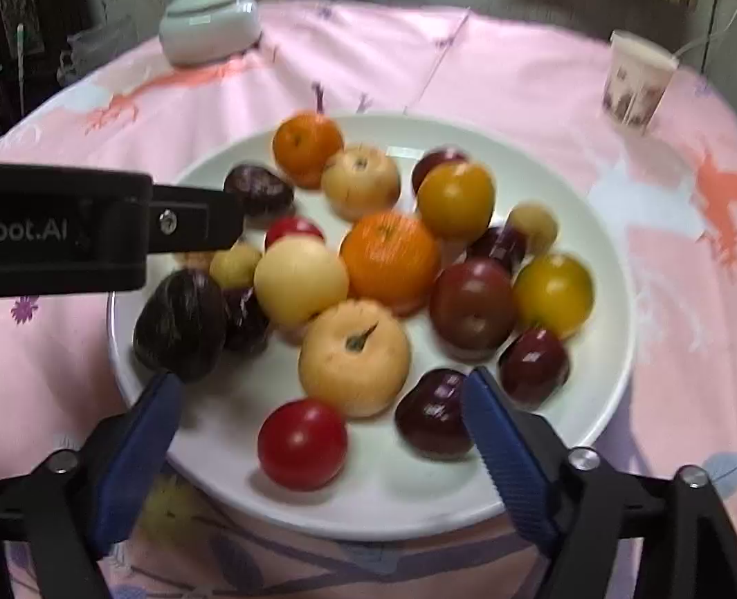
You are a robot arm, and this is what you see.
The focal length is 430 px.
Depth-wise, of the small plum at (247, 318) and the spot at (582, 226), the nearer is the small plum at (247, 318).
Depth-wise, of the spot at (257, 582) and the spot at (226, 109), the nearer is the spot at (257, 582).
Depth-wise, of the spot at (497, 194) and the spot at (397, 515), the nearer is the spot at (397, 515).
Depth-wise, of the spot at (575, 243) and the red tomato at (302, 453), the nearer is the red tomato at (302, 453).
The depth of the spot at (175, 496) is 0.15 m.
